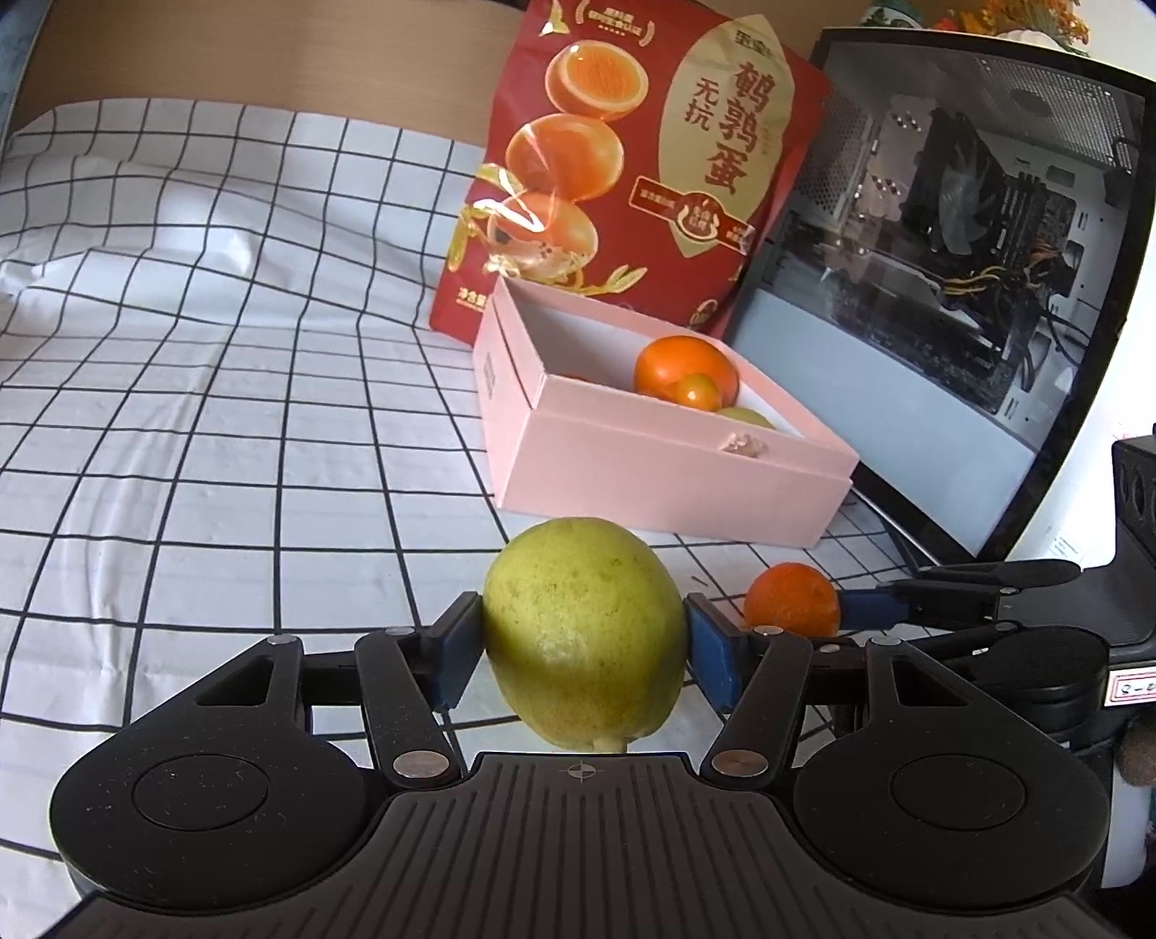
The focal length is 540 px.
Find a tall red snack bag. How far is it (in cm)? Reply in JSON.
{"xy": [652, 131], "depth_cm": 34.5}
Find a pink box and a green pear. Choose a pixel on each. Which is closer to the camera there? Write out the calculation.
Pink box: pixel (568, 445), depth ≈ 22.9 cm
Green pear: pixel (579, 604), depth ≈ 11.8 cm
Depths: 11.8 < 22.9
Closer: green pear
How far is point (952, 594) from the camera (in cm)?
18.5
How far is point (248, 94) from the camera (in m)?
0.290
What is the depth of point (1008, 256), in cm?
32.9
